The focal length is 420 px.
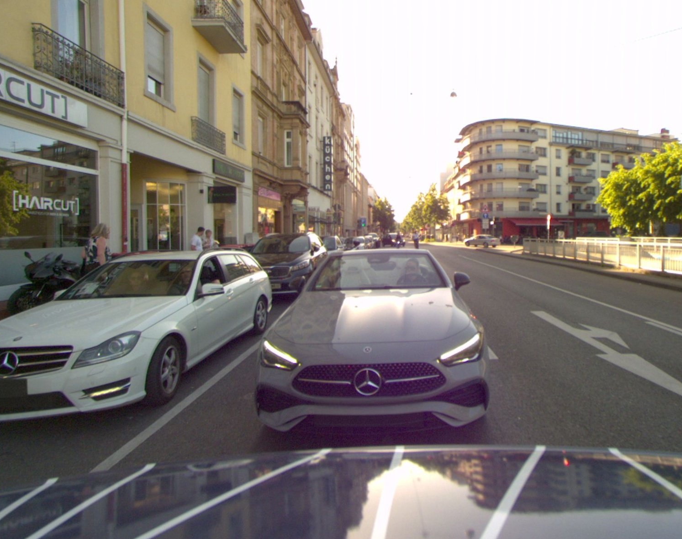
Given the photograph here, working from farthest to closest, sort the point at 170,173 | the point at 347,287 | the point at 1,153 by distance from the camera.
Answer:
1. the point at 170,173
2. the point at 1,153
3. the point at 347,287

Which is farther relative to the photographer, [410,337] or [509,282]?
[509,282]

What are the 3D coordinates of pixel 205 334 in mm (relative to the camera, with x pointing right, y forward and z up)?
(-1504, 5123, -722)

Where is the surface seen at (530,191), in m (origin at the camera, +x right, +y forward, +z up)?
(27.61, 56.50, 11.27)

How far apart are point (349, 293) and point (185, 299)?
206 centimetres

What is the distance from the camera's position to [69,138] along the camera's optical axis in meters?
9.43

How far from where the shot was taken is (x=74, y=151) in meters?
9.65

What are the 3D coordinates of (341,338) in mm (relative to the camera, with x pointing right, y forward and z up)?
(32, 3307, -526)

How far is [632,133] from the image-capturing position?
6262cm

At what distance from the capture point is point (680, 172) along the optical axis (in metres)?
24.5

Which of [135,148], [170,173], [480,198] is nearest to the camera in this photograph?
[135,148]

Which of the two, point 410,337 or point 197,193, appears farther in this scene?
point 197,193

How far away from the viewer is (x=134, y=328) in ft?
14.4

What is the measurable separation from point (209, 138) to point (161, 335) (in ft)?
41.7

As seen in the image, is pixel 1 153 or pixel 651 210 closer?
pixel 1 153

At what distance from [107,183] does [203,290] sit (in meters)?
6.14

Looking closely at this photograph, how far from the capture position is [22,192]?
1236 cm

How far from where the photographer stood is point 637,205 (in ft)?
93.5

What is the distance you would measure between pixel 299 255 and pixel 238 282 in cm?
445

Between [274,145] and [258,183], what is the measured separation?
3.47 m

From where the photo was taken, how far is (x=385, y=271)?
181 inches

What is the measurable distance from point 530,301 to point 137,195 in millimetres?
12382

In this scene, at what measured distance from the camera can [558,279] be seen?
1375 cm
